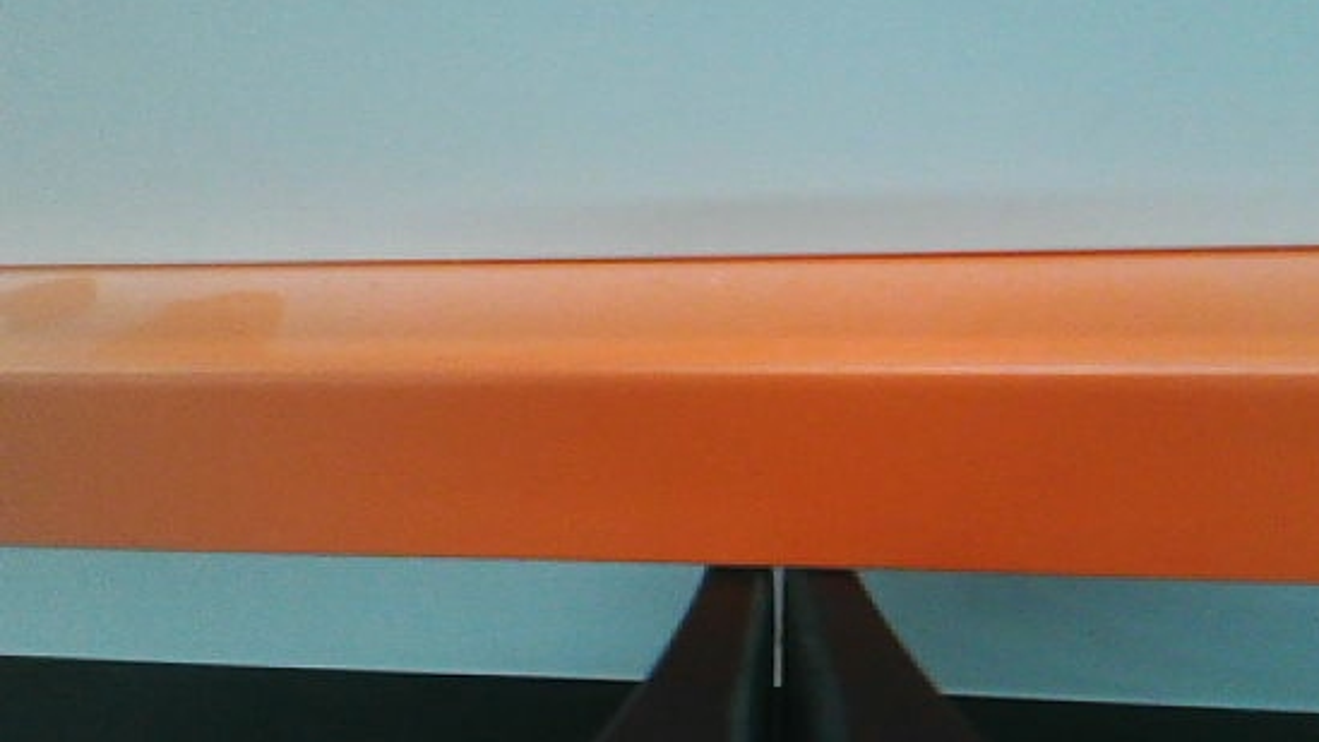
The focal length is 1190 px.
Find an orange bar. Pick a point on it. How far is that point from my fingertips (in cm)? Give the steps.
Where the fingertips would meet: at (773, 633), depth: about 12.0 cm
Orange bar: at (770, 407), depth: about 10.8 cm
Forward = object depth - fingertip depth = 10.8 - 12.0 = -1.2 cm
Right of the fingertips: about 0.0 cm
Down from the fingertips: about -2.4 cm
Straight-line distance = sqrt(forward^2 + right^2 + down^2) = sqrt((-1.2)^2 + 0.0^2 + (-2.4)^2) = 2.7 cm
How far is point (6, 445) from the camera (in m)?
0.123
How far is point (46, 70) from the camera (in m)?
0.128
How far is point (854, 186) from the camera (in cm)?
11.8
